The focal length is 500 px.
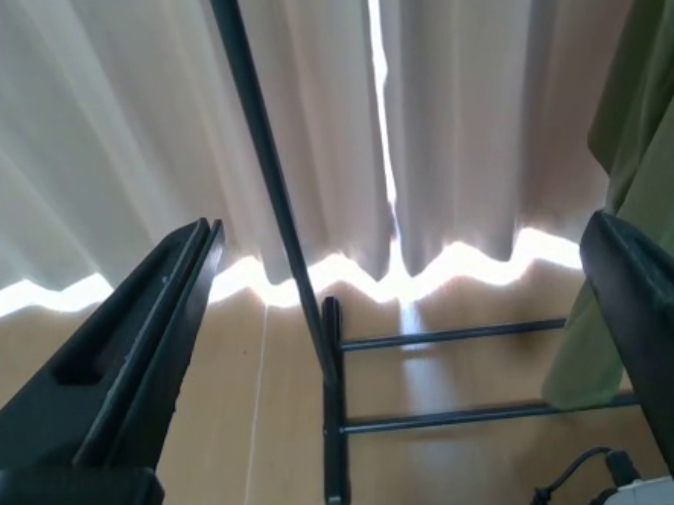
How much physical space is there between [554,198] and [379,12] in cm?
52.4

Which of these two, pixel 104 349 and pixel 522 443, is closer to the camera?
pixel 104 349

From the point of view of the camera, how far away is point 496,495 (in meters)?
0.76

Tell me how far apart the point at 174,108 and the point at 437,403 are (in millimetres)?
659

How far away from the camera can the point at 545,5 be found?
26.31 inches

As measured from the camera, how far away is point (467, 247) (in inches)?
40.78

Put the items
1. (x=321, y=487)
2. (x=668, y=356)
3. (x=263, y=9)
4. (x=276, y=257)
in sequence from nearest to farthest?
(x=668, y=356)
(x=263, y=9)
(x=321, y=487)
(x=276, y=257)

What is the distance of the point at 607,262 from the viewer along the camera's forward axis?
0.400 ft

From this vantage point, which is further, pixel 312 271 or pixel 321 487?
pixel 312 271

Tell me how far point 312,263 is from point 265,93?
0.38 metres

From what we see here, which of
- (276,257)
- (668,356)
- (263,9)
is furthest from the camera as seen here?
(276,257)

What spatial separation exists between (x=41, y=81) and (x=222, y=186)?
0.31 m

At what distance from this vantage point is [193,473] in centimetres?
84.0

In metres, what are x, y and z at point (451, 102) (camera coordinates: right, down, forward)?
(0.180, -0.236, 0.770)

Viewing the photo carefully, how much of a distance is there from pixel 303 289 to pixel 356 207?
277 millimetres

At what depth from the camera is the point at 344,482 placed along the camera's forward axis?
0.79 metres

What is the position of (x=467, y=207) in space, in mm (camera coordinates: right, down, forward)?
(256, -87, 953)

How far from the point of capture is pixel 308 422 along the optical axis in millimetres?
866

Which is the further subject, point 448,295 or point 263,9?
point 448,295

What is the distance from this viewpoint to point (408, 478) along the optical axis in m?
0.80

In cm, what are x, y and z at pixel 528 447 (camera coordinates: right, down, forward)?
(31.8, 32.5, 79.9)

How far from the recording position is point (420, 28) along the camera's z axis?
0.67 meters

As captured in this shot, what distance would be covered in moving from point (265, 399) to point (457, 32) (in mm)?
684
